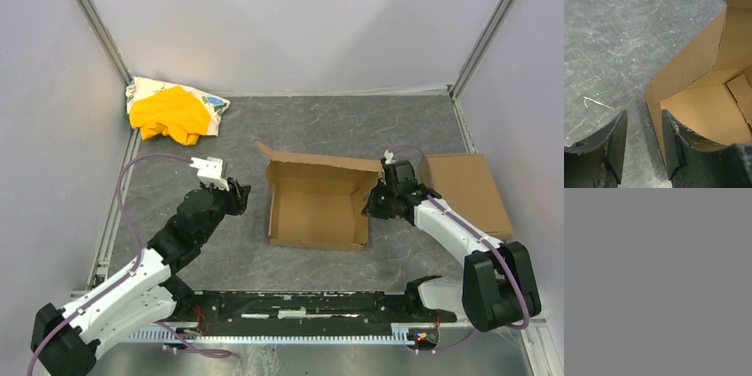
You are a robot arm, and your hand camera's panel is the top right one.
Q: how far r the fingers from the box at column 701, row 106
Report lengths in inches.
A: 10.4
